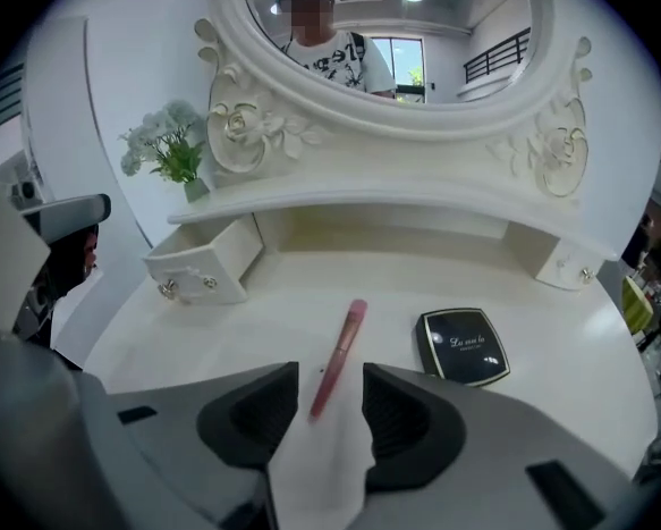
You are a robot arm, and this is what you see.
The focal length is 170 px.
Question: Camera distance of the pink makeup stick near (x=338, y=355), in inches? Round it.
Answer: 5 in

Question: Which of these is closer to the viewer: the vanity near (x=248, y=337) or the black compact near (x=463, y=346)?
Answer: the black compact

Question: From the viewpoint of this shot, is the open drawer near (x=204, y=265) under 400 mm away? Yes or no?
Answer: yes

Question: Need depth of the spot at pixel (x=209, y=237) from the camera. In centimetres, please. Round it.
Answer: 24 cm

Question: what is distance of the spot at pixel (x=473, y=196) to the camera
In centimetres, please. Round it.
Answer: 14 cm

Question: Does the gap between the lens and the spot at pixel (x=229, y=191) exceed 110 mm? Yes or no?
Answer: yes

